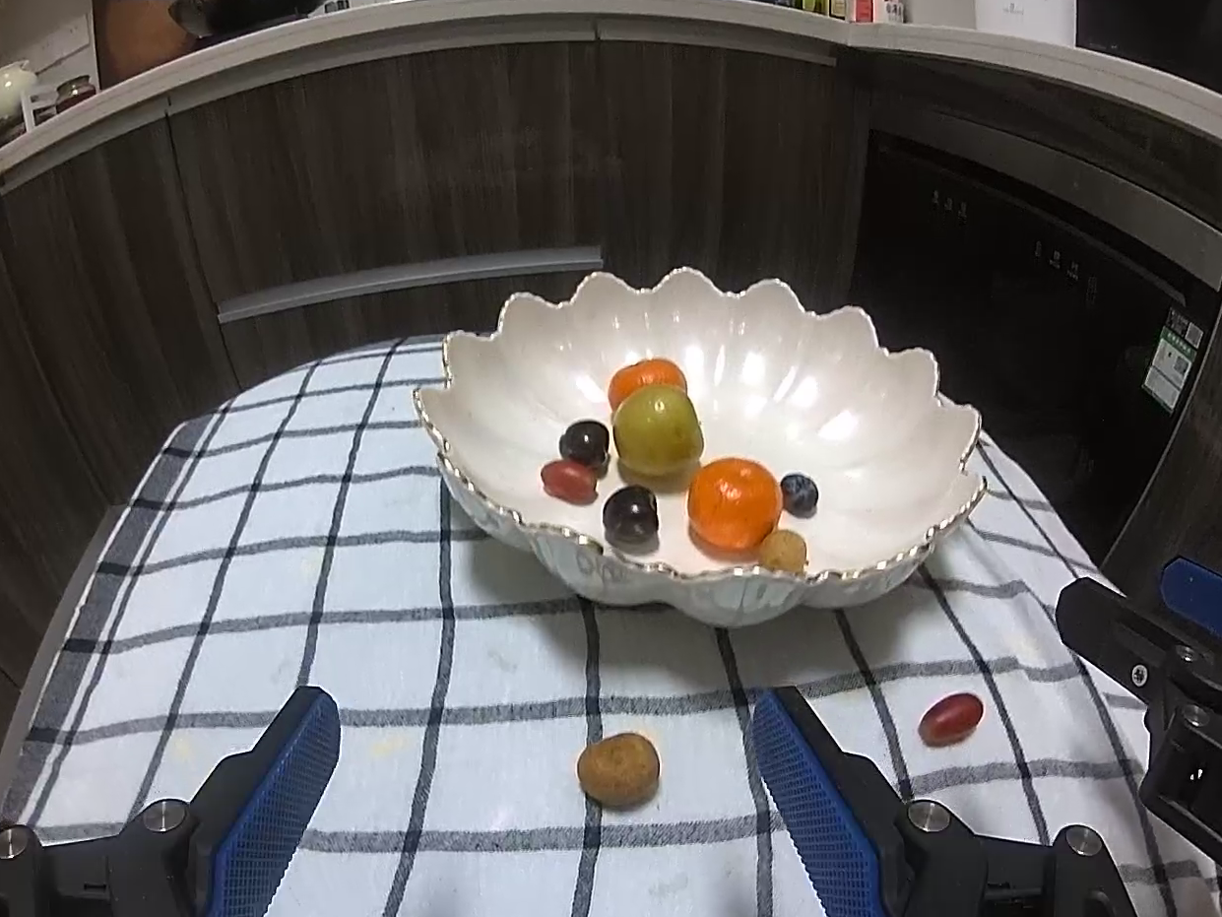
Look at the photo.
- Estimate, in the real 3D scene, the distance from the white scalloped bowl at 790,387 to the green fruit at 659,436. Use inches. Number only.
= 5.1
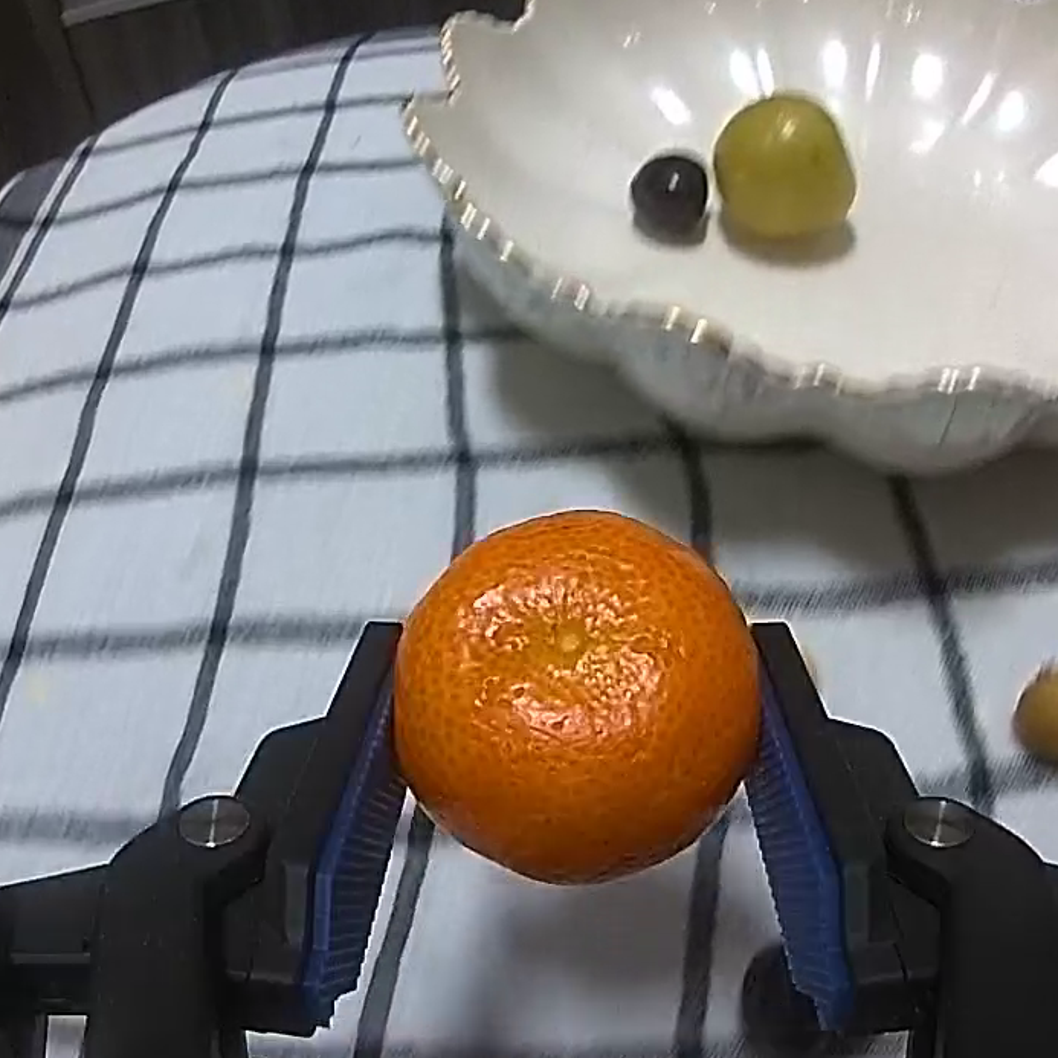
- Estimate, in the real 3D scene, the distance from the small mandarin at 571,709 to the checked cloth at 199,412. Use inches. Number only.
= 8.7
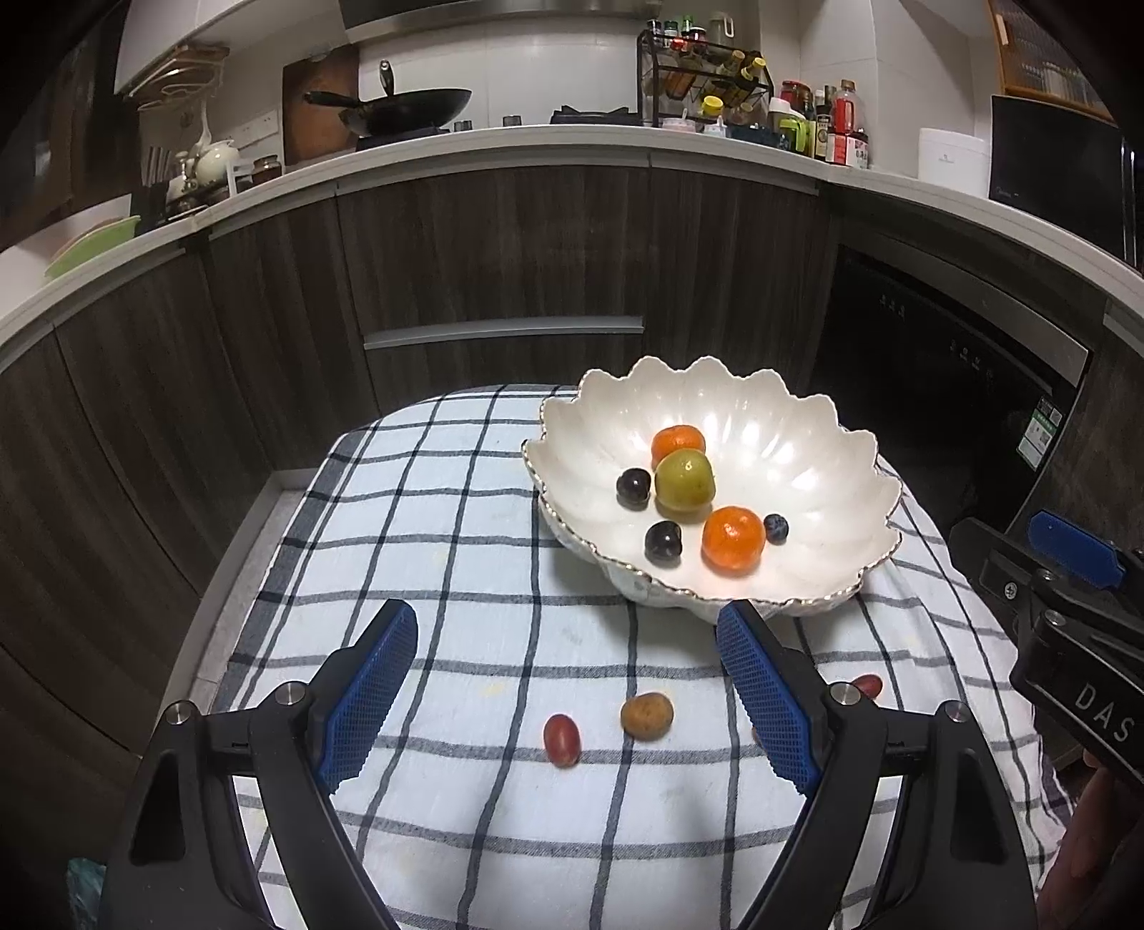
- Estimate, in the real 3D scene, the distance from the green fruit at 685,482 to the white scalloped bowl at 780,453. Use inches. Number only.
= 5.1
